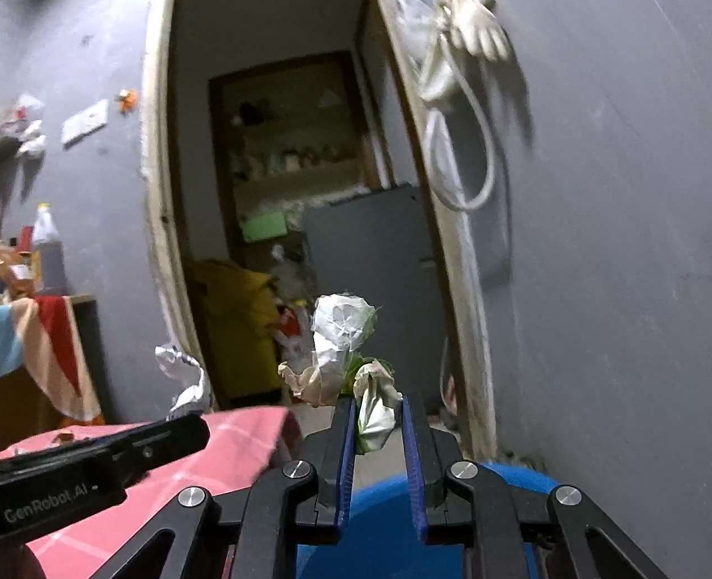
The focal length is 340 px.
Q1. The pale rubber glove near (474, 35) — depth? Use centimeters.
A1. 50.0 cm

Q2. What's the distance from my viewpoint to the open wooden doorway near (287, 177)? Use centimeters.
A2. 200.4 cm

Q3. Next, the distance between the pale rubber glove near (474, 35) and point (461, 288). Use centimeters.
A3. 59.7 cm

